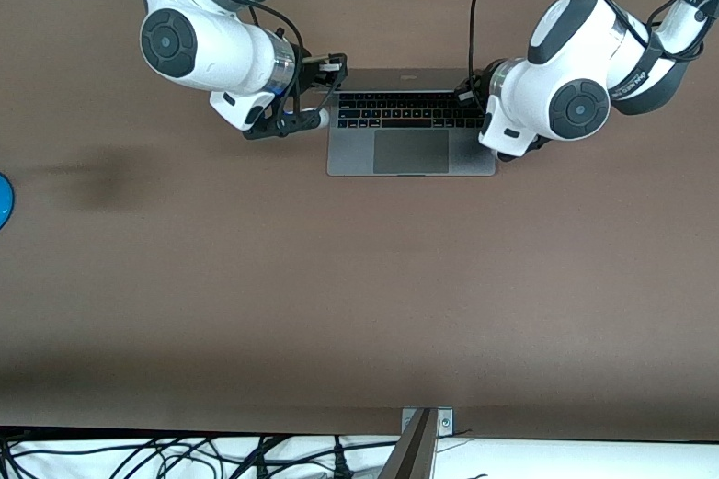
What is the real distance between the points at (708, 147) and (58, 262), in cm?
117.8
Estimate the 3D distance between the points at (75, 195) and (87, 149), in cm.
8.7
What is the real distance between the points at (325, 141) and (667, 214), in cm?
63.4
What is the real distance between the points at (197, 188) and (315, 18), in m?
0.40
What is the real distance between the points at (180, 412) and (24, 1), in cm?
86.9
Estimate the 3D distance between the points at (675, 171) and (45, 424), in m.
1.14
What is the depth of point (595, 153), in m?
1.11
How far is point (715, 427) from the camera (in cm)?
96.1
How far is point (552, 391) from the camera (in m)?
0.98
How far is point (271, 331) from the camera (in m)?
1.00
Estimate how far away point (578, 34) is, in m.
0.66
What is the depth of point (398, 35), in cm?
118.6
